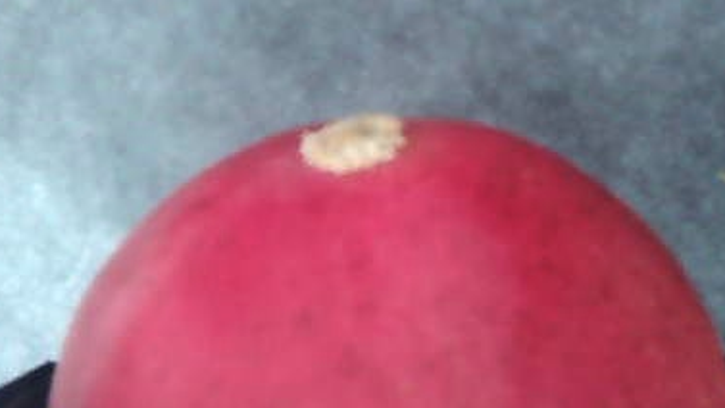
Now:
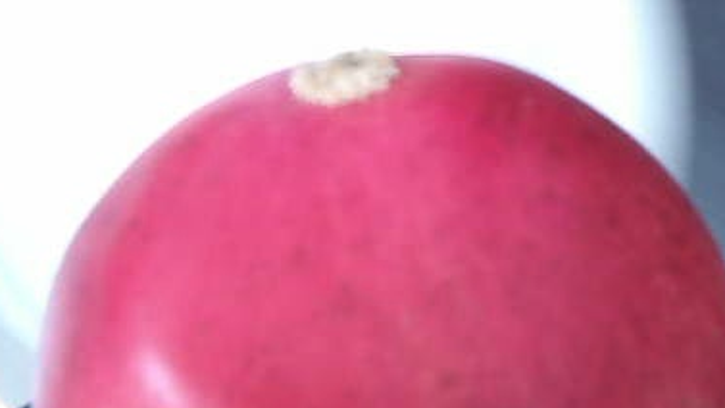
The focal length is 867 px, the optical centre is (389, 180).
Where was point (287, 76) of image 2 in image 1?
moved
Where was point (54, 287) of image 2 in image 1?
moved
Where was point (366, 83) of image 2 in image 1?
moved
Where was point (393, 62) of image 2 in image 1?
moved
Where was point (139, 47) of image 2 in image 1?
out of view
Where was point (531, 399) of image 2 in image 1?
moved
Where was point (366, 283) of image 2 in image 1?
moved
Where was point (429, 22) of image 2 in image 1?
out of view
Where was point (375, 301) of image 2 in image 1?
moved
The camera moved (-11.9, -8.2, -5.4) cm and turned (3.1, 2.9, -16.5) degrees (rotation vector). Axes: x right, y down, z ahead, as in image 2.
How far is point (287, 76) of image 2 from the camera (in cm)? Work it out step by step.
In image 1: it moved, so can't triangulate
Depth by eye ≈ 8.9 cm
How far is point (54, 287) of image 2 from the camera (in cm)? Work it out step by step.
In image 1: it moved, so can't triangulate
Depth by eye ≈ 8.7 cm
